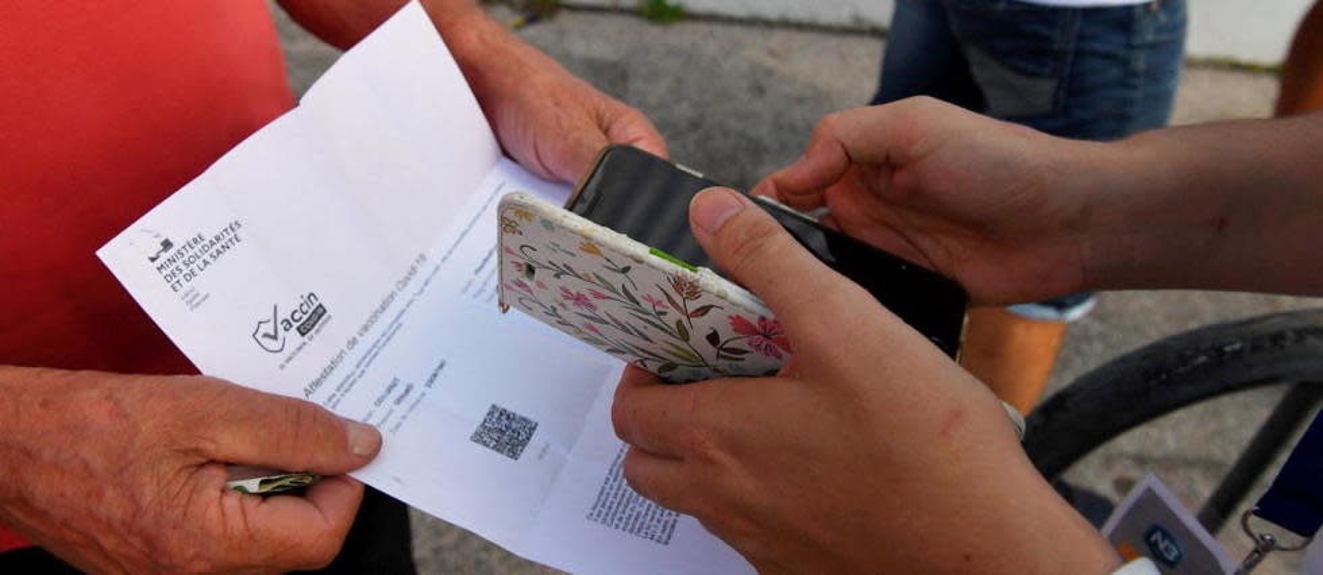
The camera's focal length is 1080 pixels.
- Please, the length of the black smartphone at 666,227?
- 5.8 inches
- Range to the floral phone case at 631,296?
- 13.7 inches
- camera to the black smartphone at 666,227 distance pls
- 15.5 inches
